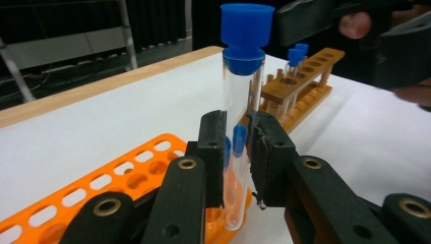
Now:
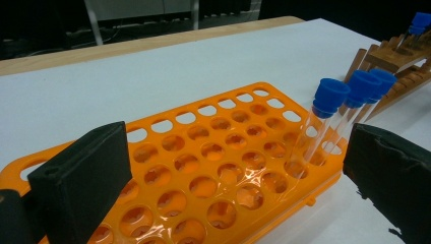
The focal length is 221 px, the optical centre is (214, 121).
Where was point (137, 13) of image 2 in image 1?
[67, 56]
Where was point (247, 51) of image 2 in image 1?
[166, 92]
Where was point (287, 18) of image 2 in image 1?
[209, 49]
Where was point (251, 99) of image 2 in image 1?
[151, 155]
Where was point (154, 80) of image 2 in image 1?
[60, 146]
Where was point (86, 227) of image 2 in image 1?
on the gripper
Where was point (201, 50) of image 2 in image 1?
[118, 99]
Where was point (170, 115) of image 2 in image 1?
[55, 199]
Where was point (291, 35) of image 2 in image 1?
[210, 67]
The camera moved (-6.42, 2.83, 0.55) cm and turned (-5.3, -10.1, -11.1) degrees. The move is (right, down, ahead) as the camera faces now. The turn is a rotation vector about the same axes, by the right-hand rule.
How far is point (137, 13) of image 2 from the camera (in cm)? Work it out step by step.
In image 1: (67, 56)
Lens distortion: small
Corrected for the turn = (67, 56) rotated by (5.3, 10.1, 11.1) degrees = (129, 18)
Disparity in x = 129 − 137 = -8 px, too small to triangulate
Estimated depth ≈ 159.0 cm
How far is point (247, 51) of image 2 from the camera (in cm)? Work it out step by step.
In image 1: (166, 92)
Lens distortion: small
Corrected for the turn = (166, 92) rotated by (5.3, 10.1, 11.1) degrees = (213, 67)
Disparity in x = 213 − 247 = -34 px
Pixels from centre = 213 − 214 = -1 px
Depth = (focal length × move right − pixels from centre × move ahead) ÷ disparity = (221 × (-6.42) − (-1) × 0.55) ÷ (-34) = (-1418.82 − (-0.55)) ÷ (-34) = -1418.27 ÷ (-34) = 41.7 cm
